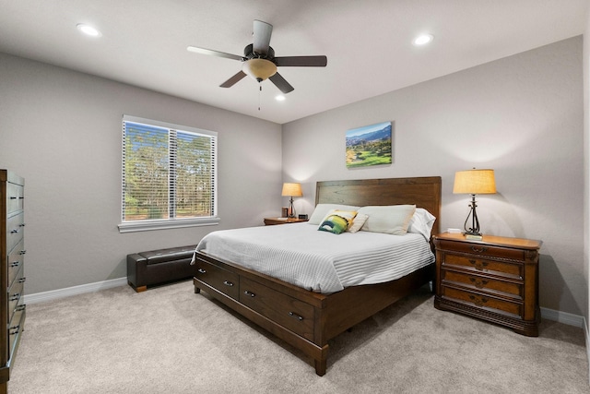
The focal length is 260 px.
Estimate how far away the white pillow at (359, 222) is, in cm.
326.2
